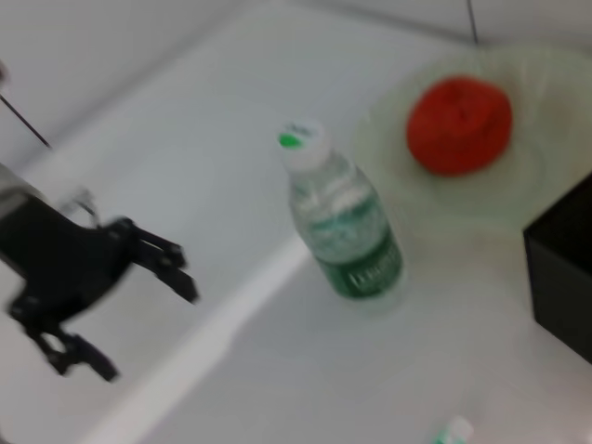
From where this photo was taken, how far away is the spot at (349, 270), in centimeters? Roughly 38.8cm.
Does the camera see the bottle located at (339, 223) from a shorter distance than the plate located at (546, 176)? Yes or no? Yes.
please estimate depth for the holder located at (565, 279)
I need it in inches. Roughly 12.2in.
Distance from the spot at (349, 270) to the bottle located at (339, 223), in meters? Roughly 0.045m.
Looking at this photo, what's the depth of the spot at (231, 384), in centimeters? Roughly 44.3cm.
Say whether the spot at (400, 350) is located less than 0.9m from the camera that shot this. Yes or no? Yes.
